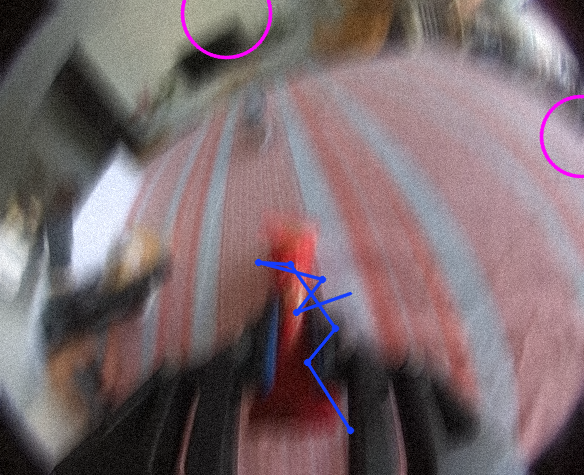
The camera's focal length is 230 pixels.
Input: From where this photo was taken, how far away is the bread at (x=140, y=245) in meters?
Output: 0.206 m
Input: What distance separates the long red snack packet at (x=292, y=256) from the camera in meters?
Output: 0.131 m
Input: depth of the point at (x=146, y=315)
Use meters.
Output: 0.197 m
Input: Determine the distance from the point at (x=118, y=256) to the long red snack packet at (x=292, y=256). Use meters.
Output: 0.193 m
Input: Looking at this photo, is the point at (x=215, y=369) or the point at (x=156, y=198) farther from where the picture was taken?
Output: The point at (x=156, y=198)
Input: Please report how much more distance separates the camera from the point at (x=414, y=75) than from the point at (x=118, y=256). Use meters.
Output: 0.074 m
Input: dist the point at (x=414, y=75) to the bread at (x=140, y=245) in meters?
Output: 0.478 m
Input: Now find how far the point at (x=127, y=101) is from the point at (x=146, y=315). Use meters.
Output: 3.392 m
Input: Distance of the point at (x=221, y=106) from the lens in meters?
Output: 2.309 m
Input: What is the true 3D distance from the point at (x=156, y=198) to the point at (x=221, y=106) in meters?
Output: 2.599 m
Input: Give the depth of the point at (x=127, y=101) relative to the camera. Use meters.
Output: 2.016 m
